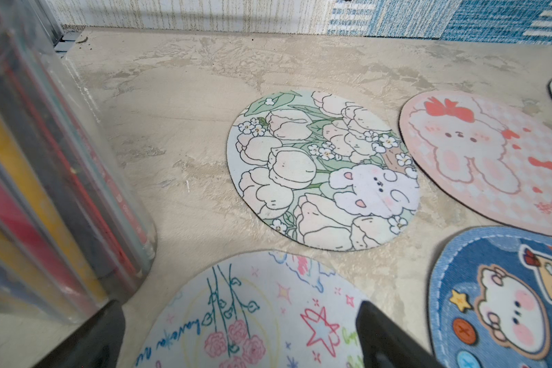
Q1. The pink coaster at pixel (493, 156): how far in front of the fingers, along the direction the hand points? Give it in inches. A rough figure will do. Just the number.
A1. 6

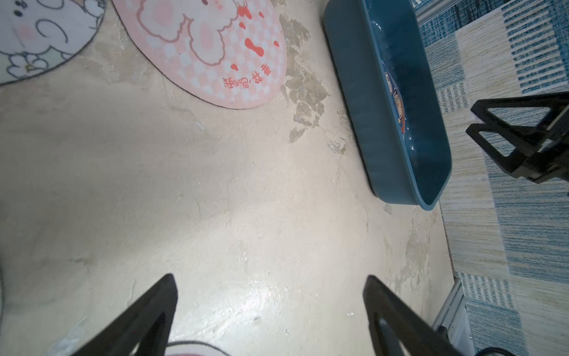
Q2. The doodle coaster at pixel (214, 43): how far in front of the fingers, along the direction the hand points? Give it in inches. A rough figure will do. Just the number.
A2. 6

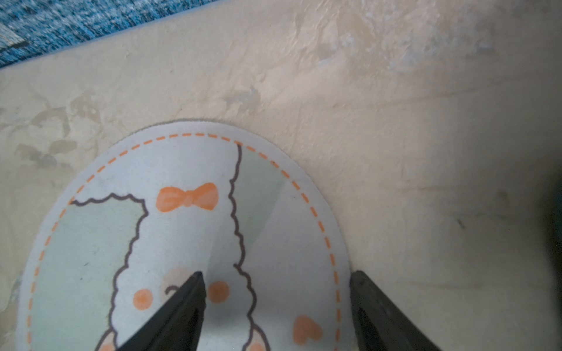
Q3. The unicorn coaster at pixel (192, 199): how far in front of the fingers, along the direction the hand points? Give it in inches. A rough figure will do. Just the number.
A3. 1

